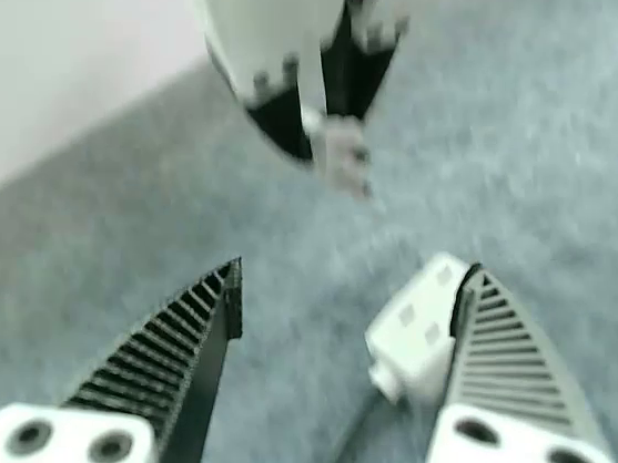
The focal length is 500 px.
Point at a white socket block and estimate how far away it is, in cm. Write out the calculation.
Position in the image: (409, 341)
Edge pixels: (397, 400), (423, 268)
Apparent size = √((423 − 397)² + (400 − 268)²) = 135 px
Actual size ≈ 5.1 cm
Distance = focal length × actual size ÷ apparent size = 500 × 5.1 ÷ 135 = 18.9 cm
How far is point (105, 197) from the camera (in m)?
0.36
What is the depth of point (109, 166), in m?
0.39
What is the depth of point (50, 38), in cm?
40.0
